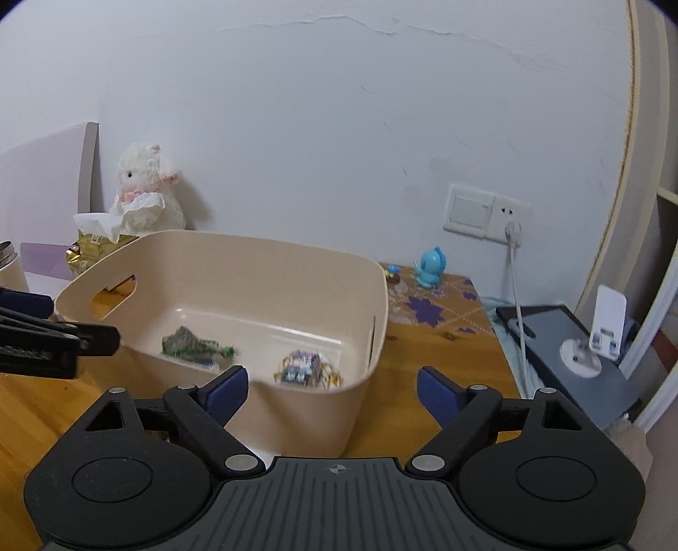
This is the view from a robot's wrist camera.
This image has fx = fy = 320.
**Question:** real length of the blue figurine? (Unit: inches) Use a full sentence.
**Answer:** In the real world, the longest dimension of the blue figurine is about 2.9 in.

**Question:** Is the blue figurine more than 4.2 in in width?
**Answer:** no

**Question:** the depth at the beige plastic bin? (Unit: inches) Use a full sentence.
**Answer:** The camera's distance to the beige plastic bin comes out to 15.0 in.

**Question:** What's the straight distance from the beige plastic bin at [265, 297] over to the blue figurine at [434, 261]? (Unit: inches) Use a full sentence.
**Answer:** From the beige plastic bin at [265, 297] to the blue figurine at [434, 261] it is 11.5 in.

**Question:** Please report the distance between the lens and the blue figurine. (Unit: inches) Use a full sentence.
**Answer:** Seen from the camera, the blue figurine lies at a depth of 20.2 in.

